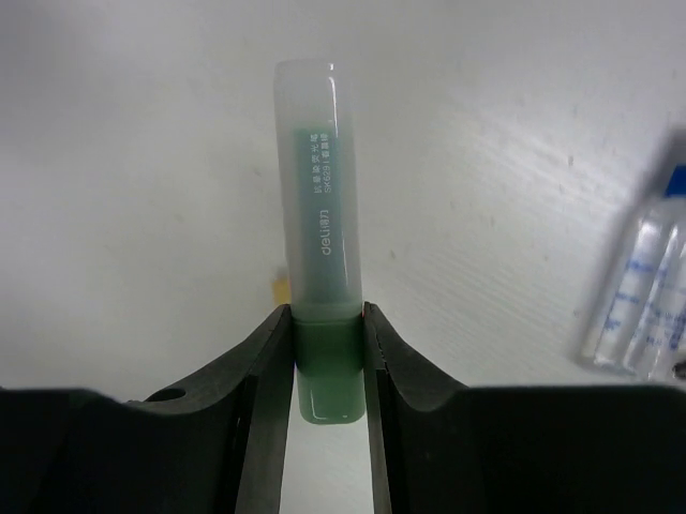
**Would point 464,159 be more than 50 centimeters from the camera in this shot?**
no

